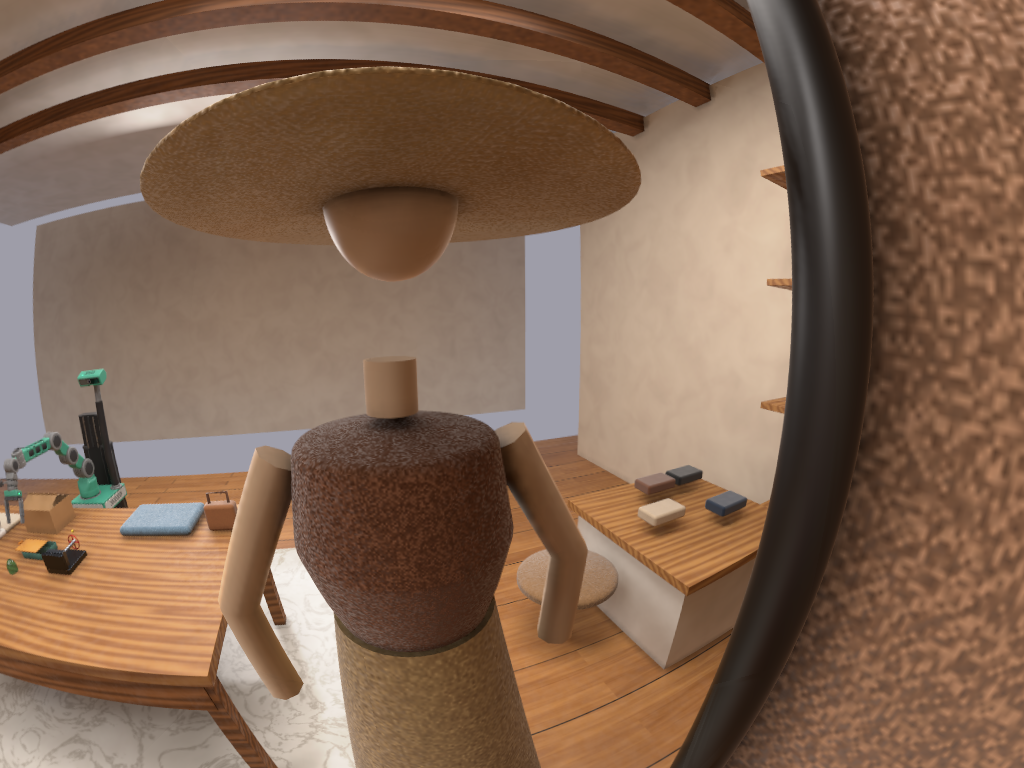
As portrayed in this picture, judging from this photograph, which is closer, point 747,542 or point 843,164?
point 843,164

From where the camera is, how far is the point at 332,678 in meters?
1.496

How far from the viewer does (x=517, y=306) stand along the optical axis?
22.702 ft

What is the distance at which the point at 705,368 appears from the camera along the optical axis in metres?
2.985

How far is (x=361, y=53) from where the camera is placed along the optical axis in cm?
230.6

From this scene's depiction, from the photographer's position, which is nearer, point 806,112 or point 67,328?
point 806,112

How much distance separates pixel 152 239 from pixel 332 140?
703.1 centimetres

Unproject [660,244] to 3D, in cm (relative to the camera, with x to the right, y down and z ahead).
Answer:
(129.7, -121.9, 330.4)

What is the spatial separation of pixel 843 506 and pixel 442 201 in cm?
46.1

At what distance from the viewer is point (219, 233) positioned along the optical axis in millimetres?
489

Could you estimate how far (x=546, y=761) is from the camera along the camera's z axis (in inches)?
44.75

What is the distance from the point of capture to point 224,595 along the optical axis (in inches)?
17.14

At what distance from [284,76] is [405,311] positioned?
4.298 meters

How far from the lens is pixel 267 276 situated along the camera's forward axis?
5.251 m

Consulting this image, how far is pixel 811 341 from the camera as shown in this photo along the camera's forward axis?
152mm

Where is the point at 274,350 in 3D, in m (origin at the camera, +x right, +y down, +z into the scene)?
(-3.561, -0.502, 5.468)

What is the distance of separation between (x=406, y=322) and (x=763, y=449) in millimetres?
5244

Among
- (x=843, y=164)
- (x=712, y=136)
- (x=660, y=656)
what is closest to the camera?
(x=843, y=164)

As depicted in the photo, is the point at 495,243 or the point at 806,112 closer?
the point at 806,112

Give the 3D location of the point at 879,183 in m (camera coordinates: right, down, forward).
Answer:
(0.193, -0.105, 0.136)

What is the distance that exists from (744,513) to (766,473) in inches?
27.12

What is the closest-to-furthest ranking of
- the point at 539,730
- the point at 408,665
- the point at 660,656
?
the point at 408,665 < the point at 539,730 < the point at 660,656

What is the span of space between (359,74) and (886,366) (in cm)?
33.5
